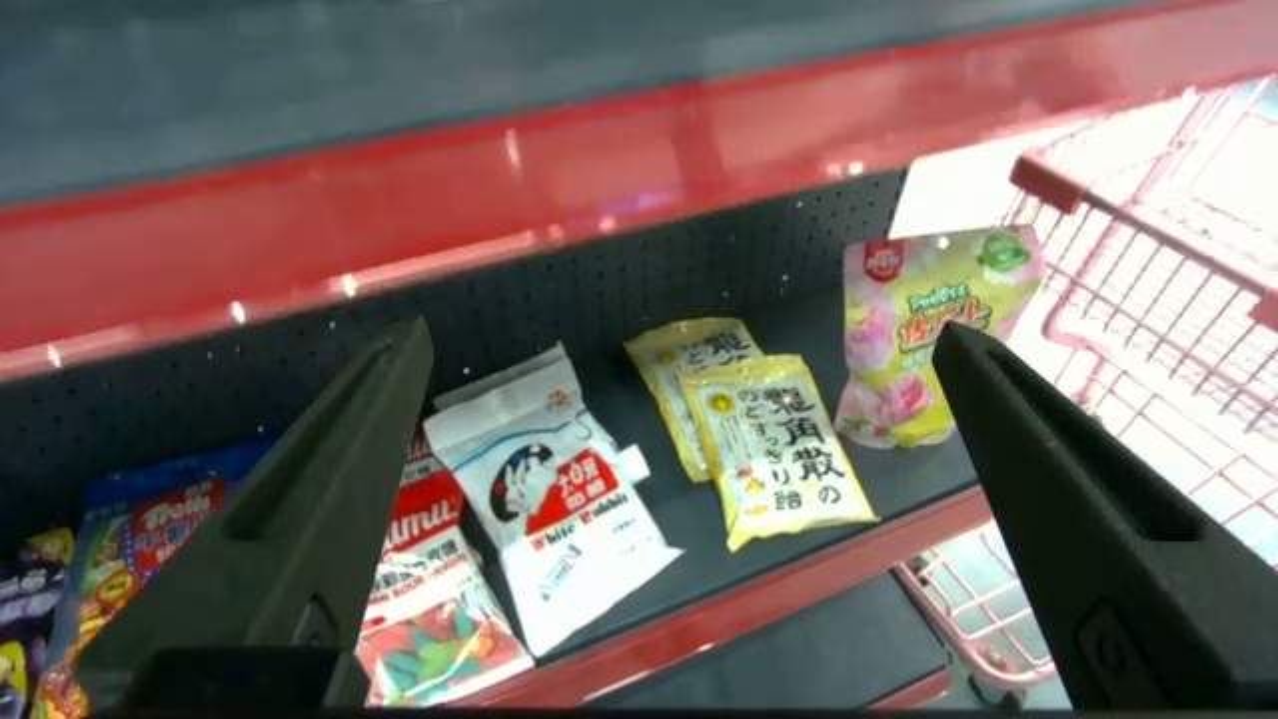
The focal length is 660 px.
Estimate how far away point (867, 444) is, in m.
0.620
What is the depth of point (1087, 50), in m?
0.255
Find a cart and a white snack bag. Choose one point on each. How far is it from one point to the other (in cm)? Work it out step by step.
Cart: at (1147, 332), depth ≈ 56.9 cm
White snack bag: at (522, 442), depth ≈ 56.3 cm
Difference across the image ≈ 54.9 cm
Depth difference = 56.9 − 56.3 = 0.6 cm
Distance = √(difference across the image² + depth difference²) = √(54.9² + 0.6²) = 54.9 cm
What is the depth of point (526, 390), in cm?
59.5
